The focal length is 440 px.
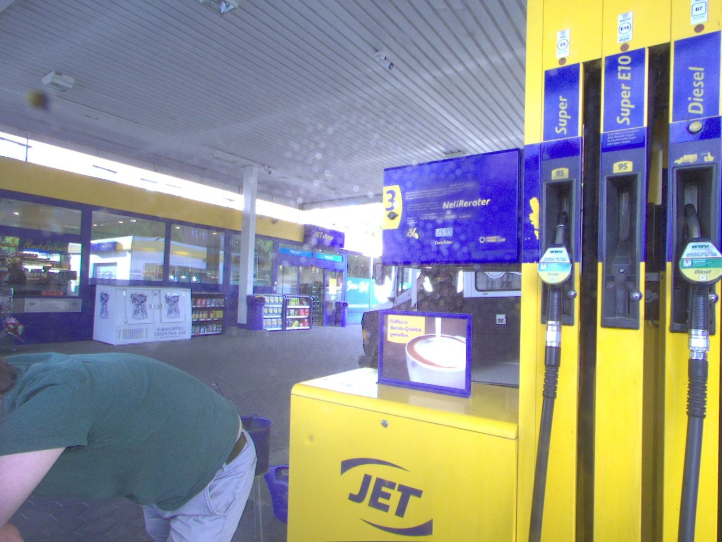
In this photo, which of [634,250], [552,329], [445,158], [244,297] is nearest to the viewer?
[634,250]

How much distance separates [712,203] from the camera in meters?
0.99

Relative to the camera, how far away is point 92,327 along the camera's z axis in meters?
10.0

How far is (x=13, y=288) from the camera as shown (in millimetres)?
8551

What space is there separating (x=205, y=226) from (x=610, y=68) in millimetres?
12371

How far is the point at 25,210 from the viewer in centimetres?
1102

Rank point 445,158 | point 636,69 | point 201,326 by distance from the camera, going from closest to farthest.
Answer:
point 636,69
point 445,158
point 201,326

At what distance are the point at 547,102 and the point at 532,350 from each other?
4.26 m

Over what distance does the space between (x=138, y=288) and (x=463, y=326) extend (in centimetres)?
754

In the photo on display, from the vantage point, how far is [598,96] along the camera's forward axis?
1.10 metres

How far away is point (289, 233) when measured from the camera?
14897 mm

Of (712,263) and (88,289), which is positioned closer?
(712,263)

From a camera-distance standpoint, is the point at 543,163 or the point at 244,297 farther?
the point at 244,297

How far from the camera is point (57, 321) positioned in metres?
9.47

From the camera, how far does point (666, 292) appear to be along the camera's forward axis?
1070 mm

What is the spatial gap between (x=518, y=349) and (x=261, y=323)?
8507mm

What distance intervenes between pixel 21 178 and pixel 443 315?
28.3 feet

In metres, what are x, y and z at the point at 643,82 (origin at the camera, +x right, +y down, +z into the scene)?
(0.69, -0.44, 1.07)

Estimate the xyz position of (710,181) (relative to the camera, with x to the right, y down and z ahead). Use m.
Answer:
(0.93, -0.23, 1.16)

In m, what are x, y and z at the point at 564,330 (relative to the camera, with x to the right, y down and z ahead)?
(2.27, 0.64, 4.85)

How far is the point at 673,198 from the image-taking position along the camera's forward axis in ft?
3.69

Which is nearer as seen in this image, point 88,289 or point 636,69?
point 636,69

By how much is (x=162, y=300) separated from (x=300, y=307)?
5.11m
